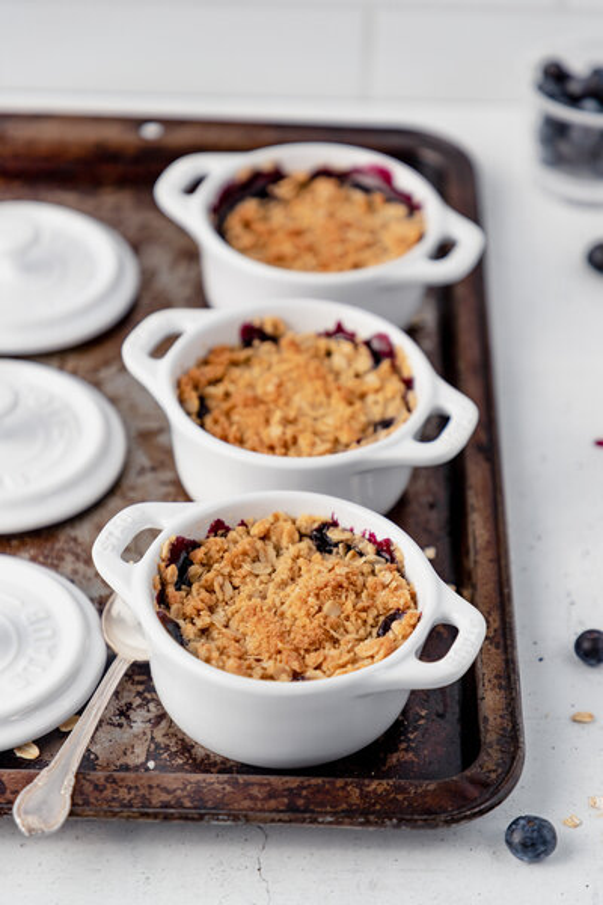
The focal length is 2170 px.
(1) What's the grasp width for the white ceramic mini cocotte located at <282, 703> in cm? No need to be exact.
Solution: Something like 9 centimetres.
(2) How long would the blueberry dessert located at <287, 598> be if I held it up to a ruler in cm? No need to be exact.
Solution: About 9 centimetres.
